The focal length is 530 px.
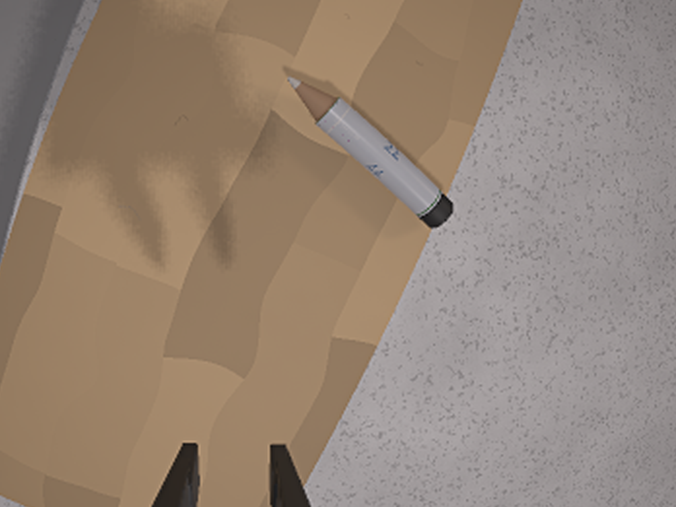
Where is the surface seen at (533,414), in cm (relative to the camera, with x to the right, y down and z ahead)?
(12.7, 9.9, 31.1)

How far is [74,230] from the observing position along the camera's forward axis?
0.236m

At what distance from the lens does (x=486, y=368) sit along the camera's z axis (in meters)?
0.297

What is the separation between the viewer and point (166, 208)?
0.245 meters

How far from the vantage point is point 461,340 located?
0.951 feet

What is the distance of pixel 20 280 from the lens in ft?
0.764

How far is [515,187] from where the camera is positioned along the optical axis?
283 millimetres

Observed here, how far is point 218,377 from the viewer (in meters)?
0.263

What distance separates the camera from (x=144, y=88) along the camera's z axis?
0.766 ft

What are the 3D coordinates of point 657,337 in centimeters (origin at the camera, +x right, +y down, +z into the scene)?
(23.0, 5.3, 32.6)

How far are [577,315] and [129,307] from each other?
0.860 feet
